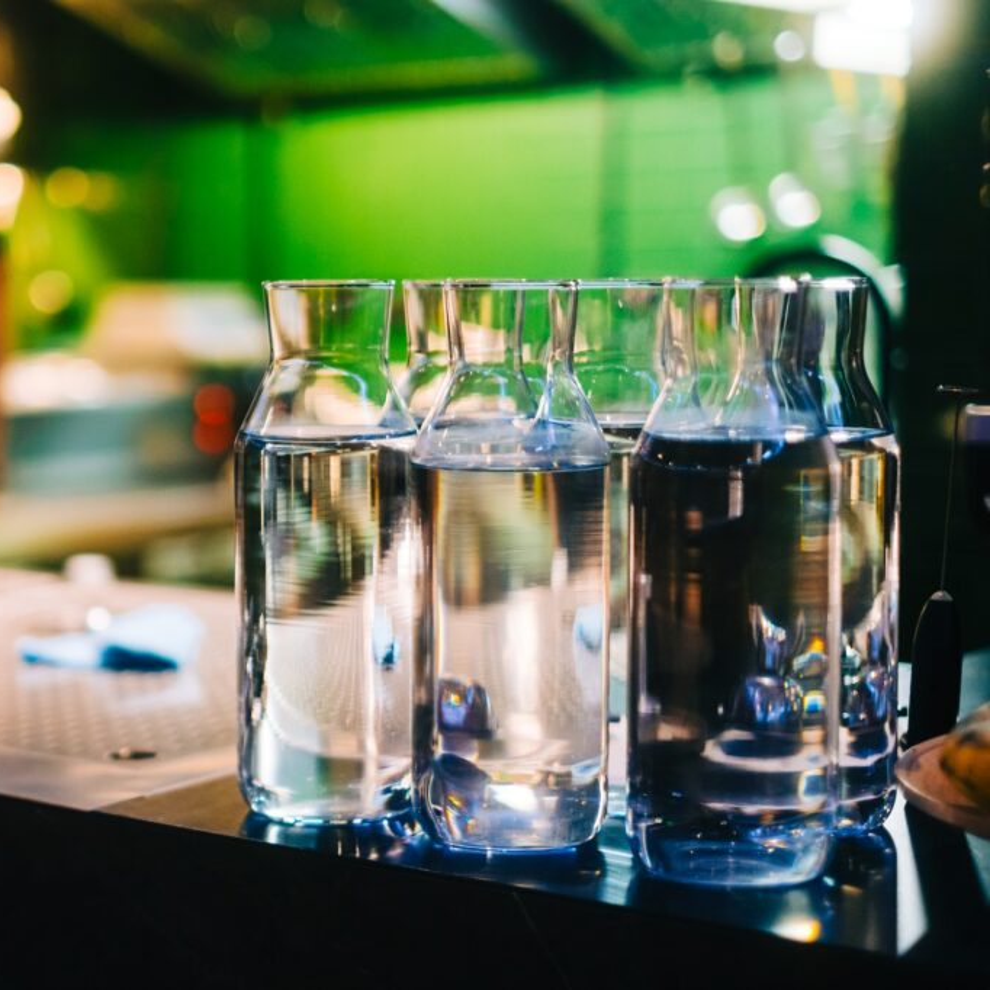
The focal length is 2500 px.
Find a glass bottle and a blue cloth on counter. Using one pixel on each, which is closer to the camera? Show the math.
Glass bottle: pixel (735, 606), depth: about 111.7 cm
Blue cloth on counter: pixel (124, 642), depth: about 159.5 cm
Depths: 111.7 < 159.5
Closer to the camera: glass bottle
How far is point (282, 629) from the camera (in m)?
1.201
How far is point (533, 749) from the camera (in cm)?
114.0
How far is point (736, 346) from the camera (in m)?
1.156
